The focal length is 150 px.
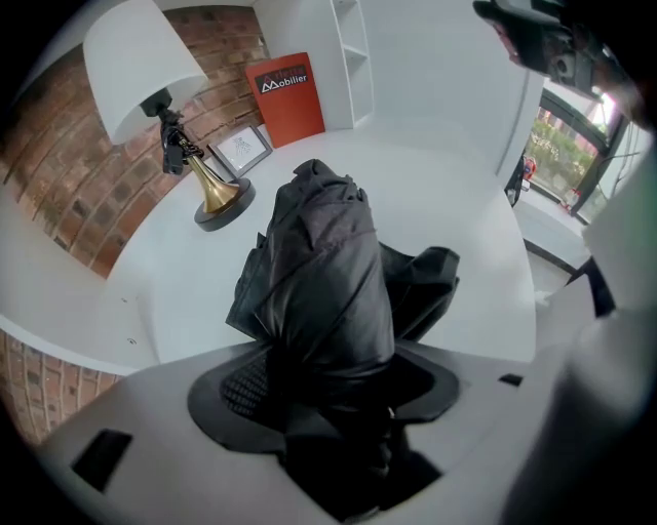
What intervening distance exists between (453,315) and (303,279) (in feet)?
0.442

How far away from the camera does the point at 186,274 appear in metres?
0.199

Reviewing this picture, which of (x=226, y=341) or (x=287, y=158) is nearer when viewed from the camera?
(x=226, y=341)

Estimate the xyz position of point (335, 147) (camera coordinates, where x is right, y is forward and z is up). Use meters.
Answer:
(0.019, 0.334, 0.289)

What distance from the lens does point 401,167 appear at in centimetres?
24.2

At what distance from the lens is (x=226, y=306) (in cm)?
15.8

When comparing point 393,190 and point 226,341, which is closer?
point 226,341

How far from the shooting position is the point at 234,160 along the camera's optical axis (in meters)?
0.317

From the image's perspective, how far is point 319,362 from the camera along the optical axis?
0.264 ft

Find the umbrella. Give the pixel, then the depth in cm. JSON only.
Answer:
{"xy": [323, 277], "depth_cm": 8.0}

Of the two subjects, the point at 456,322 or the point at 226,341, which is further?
the point at 226,341

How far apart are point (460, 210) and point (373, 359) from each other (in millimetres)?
224

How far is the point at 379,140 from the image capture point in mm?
325

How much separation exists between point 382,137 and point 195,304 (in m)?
0.535

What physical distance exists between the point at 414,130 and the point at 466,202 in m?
0.379

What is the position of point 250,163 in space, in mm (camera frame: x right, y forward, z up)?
(-207, 354, 269)

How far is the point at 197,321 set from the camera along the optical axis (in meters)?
0.153

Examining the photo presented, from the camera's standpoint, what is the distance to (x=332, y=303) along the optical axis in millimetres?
79
